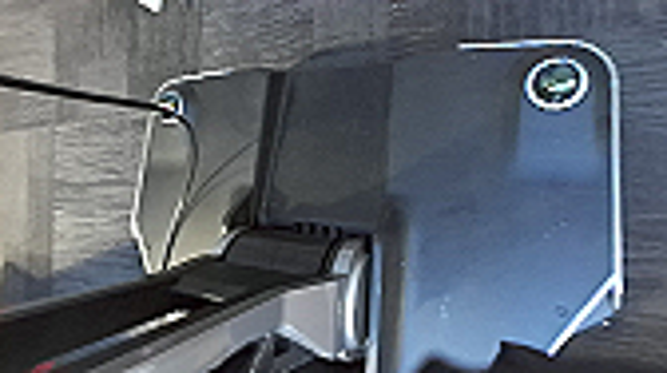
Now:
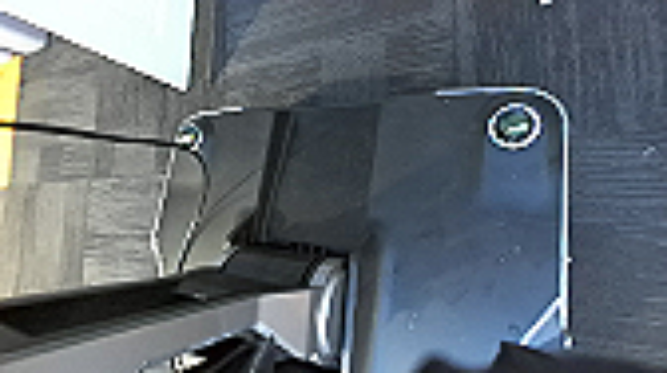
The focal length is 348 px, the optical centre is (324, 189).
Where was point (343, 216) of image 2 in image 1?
[358, 192]
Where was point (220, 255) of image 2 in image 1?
[218, 242]
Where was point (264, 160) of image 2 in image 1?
[259, 130]
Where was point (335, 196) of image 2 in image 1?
[346, 170]
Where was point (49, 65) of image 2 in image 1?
out of view
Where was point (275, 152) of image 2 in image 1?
[269, 120]
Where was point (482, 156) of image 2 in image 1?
[519, 119]
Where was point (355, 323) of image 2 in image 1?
[383, 309]
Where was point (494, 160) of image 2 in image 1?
[533, 123]
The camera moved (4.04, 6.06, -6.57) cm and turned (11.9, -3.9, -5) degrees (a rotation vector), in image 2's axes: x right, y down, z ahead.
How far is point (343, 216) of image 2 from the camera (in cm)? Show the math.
Same point in image 1: (358, 192)
Lens distortion: small
Without the rotation = (358, 192) rotated by (-11.9, 3.9, 5) degrees = (380, 270)
Parallax in y = 270 - 216 = 54 px
Pixels from centre = 270 - 189 = 81 px
Depth = (focal length · move down - pixels from centre · move ahead) / parallax = (348 · 6.06 - 81 · (-6.57)) / 54 = (2108.88 - (-532.17)) / 54 = 2641.05 / 54 = 48.9 cm
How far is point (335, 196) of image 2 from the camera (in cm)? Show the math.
Same point in image 1: (346, 170)
Lens distortion: small
Without the rotation = (346, 170) rotated by (-11.9, 3.9, 5) degrees = (369, 246)
Parallax in y = 246 - 196 = 50 px
Pixels from centre = 246 - 189 = 57 px
Depth = (focal length · move down - pixels from centre · move ahead) / parallax = (348 · 6.06 - 57 · (-6.57)) / 50 = (2108.88 - (-374.49)) / 50 = 2483.37 / 50 = 49.7 cm
